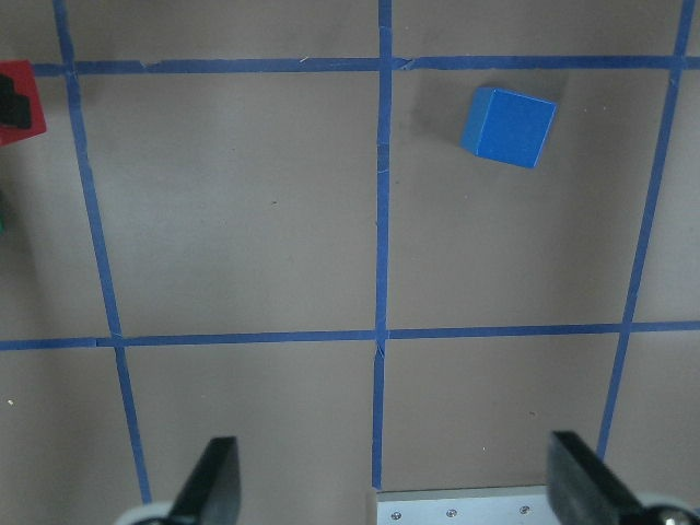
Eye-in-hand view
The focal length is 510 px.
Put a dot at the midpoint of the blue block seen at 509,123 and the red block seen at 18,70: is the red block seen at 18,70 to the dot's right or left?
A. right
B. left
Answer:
B
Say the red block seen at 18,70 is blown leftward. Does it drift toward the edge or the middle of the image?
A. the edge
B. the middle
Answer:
A
